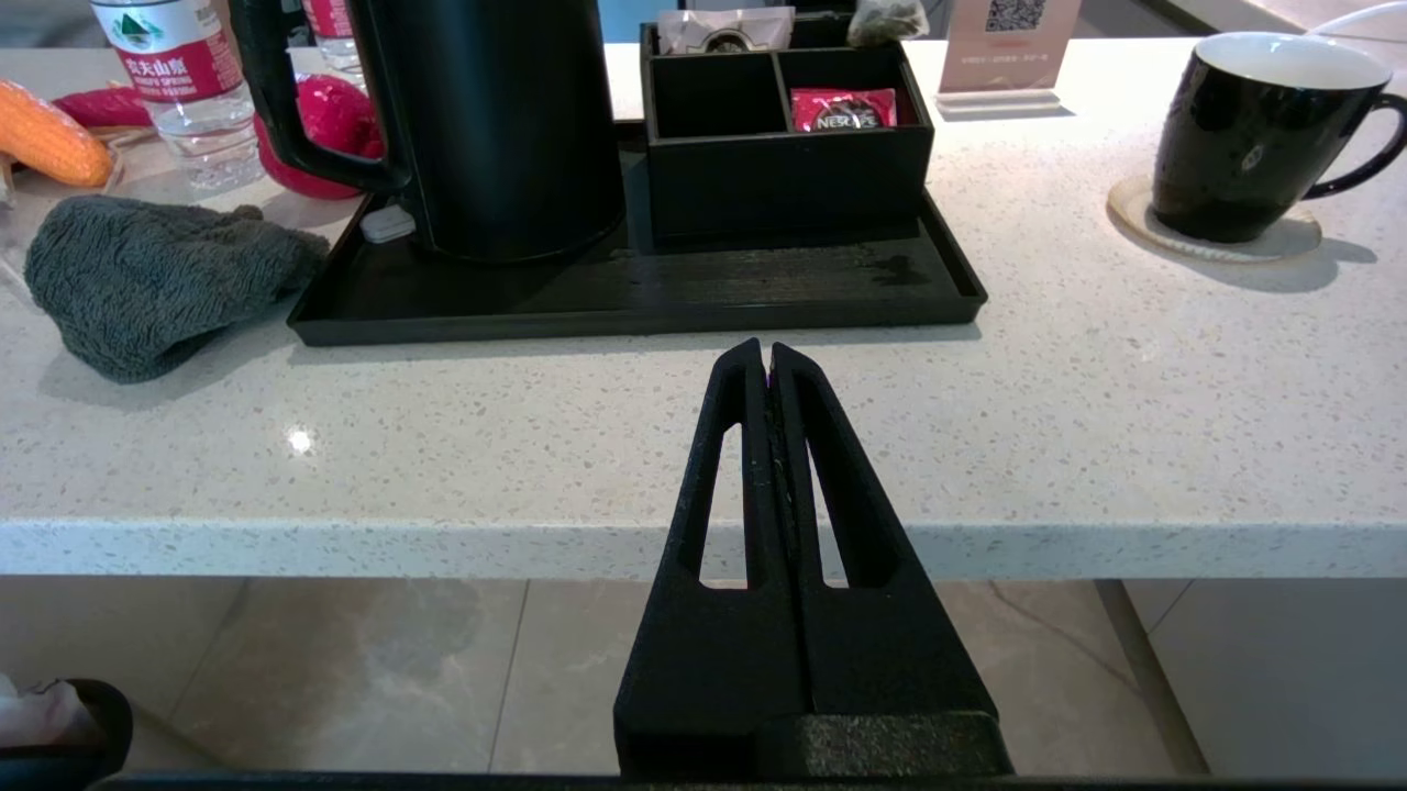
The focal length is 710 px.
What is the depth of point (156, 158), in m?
0.537
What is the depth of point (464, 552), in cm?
29.0
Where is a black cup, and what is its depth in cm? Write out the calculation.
Position in the image: (1242, 132)
Edges: (1207, 257), (1331, 41)
Size in pixels = sqrt((1331 - 1207)^2 + (257 - 41)^2) = 249 px
Physical size: about 13.4 cm
Depth = focal length * physical size / size in pixels = 710 * 13.4 / 249 = 38.2 cm
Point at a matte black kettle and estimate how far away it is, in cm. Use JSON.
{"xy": [506, 122], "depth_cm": 35.8}
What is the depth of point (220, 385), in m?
0.343
